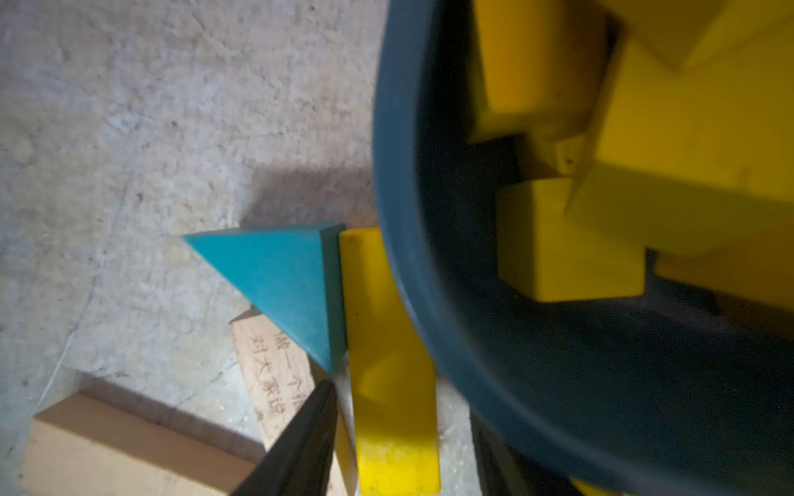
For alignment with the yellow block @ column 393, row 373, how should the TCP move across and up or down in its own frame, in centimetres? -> 0.3 centimeters to the left, then 0.8 centimeters up
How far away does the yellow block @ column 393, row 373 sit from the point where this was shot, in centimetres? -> About 9.6 centimeters
